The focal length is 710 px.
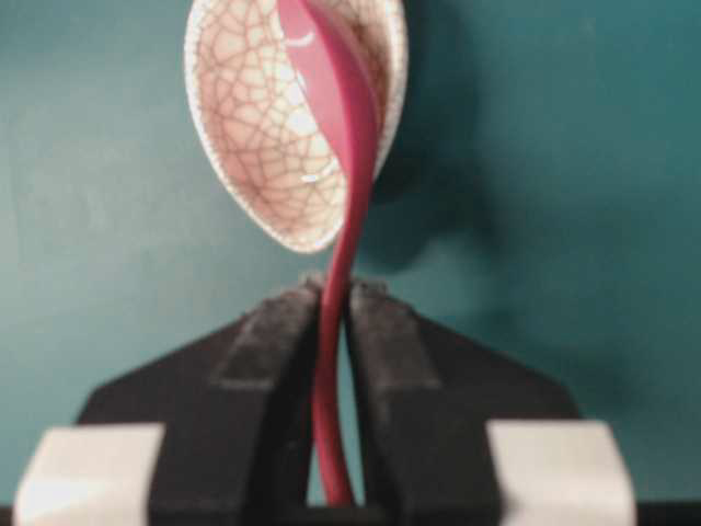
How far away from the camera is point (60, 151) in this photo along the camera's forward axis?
9.55 inches

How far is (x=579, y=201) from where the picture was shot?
19.2 cm

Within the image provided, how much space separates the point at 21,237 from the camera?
0.800ft

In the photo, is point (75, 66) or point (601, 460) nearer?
point (601, 460)

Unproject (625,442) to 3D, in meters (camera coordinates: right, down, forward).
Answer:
(0.072, 0.044, 0.184)

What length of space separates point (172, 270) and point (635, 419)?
14.2cm

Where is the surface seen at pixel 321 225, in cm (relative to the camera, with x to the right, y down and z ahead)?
(-0.6, -1.3, 19.1)

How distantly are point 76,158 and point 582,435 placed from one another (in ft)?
0.685

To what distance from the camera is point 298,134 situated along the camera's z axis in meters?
0.211

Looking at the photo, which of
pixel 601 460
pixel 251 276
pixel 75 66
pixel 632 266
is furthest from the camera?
pixel 75 66

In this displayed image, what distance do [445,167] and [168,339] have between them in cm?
10.1

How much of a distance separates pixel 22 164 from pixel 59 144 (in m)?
0.016

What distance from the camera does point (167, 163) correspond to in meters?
0.230

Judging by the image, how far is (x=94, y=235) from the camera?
0.236 metres

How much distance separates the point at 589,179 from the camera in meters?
0.192

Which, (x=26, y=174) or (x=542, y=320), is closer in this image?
(x=542, y=320)

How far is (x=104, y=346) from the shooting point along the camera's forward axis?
0.232 metres

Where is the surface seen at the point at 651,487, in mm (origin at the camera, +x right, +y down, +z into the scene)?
(78, 55, 181)

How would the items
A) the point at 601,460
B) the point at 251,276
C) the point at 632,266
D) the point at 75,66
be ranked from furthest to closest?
the point at 75,66
the point at 251,276
the point at 632,266
the point at 601,460

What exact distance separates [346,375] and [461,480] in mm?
135

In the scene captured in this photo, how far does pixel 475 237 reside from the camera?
0.200 m

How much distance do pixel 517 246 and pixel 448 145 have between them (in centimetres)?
3.5
